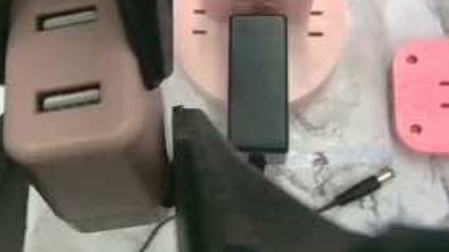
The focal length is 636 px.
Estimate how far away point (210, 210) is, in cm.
9.1
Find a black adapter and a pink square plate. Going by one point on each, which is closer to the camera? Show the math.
Black adapter: pixel (259, 76), depth ≈ 31.6 cm
Pink square plate: pixel (446, 96), depth ≈ 35.1 cm
Comparison: 31.6 < 35.1
Closer: black adapter
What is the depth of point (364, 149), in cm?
36.7
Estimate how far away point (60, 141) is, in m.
0.110
